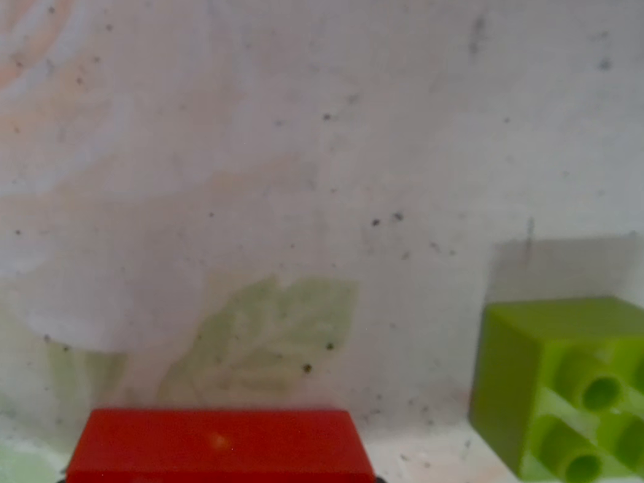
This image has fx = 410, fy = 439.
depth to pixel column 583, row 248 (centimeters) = 11.2
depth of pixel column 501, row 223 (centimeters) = 10.5
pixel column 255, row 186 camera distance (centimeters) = 8.9
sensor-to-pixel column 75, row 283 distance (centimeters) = 8.3
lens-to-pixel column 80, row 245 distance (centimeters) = 8.2
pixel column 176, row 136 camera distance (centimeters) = 8.2
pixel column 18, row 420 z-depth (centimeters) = 8.7
